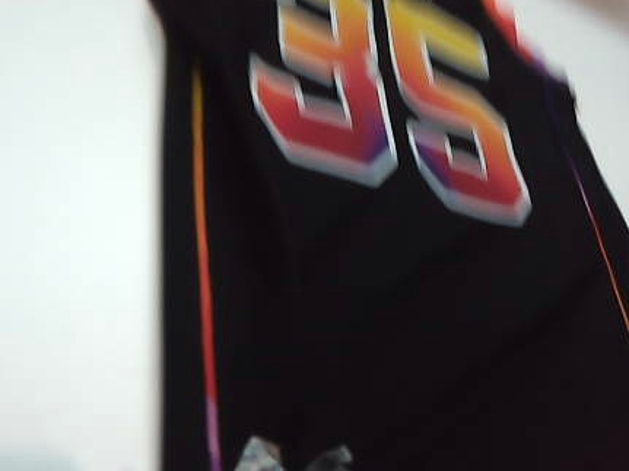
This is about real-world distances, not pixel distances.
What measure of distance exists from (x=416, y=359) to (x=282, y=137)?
129 mm

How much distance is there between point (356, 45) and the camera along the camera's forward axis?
42.0cm

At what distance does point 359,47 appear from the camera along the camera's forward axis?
422 mm

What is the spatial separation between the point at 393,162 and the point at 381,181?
0.020 metres

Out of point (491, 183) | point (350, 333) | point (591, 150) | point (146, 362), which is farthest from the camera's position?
point (591, 150)

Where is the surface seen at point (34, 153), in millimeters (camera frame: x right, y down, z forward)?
(-106, -31, 247)

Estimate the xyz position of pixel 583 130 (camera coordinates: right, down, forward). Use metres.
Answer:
(0.227, -0.089, 0.585)

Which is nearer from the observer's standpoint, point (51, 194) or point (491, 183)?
point (51, 194)

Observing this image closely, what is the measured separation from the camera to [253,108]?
1.085 feet

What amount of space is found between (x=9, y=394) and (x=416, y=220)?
0.784ft

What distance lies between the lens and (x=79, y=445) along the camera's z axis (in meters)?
0.211

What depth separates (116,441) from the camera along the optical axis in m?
0.219

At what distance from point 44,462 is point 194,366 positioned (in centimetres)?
6.6

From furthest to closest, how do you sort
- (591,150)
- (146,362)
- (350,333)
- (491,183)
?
(591,150) → (491,183) → (350,333) → (146,362)

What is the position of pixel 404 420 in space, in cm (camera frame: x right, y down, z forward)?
(4.2, 8.6, 30.8)

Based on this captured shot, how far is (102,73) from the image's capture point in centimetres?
28.5

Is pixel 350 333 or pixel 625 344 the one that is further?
pixel 625 344

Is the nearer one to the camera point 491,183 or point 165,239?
point 165,239

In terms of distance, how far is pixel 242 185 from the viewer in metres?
0.306

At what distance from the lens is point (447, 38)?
0.502 meters

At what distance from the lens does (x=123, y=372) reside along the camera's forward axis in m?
0.231

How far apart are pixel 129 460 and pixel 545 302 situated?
0.965 ft

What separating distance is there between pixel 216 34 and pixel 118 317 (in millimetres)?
167
